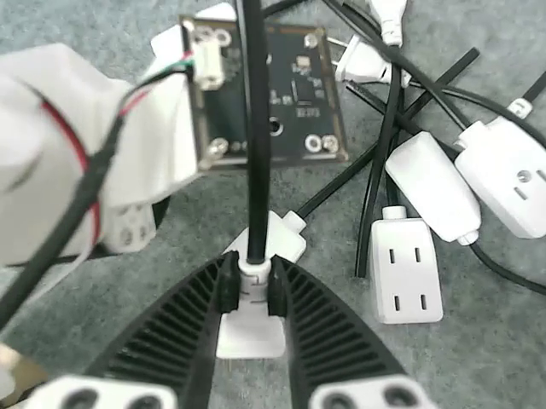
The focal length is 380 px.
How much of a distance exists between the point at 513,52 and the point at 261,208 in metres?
0.189

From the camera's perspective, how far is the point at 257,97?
0.302 ft

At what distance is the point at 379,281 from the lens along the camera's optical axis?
0.181 meters

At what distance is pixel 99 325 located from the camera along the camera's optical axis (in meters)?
0.208

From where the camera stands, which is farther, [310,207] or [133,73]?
[133,73]

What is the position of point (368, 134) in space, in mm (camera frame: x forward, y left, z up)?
(211, -48, 39)

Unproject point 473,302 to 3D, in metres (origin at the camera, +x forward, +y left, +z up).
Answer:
(0.195, -0.097, -0.049)

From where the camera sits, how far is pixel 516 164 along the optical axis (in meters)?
0.171

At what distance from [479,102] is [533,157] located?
0.131 ft

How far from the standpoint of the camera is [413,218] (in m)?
0.188

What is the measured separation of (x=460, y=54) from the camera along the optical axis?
213mm

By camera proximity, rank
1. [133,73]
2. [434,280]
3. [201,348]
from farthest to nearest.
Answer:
[133,73] → [434,280] → [201,348]

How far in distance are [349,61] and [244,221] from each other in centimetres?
10.2

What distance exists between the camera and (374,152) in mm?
201

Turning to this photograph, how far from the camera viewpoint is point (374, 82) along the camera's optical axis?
21.3 centimetres

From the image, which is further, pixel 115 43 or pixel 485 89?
pixel 115 43

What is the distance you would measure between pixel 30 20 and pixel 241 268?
8.91 inches

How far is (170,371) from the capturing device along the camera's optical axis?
0.081 meters

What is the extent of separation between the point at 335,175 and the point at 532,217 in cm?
9.2

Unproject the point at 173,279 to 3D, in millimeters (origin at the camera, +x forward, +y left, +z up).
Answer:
(207, 58, -40)

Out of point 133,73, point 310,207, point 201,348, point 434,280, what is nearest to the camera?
point 201,348

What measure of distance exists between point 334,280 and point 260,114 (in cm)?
12.9
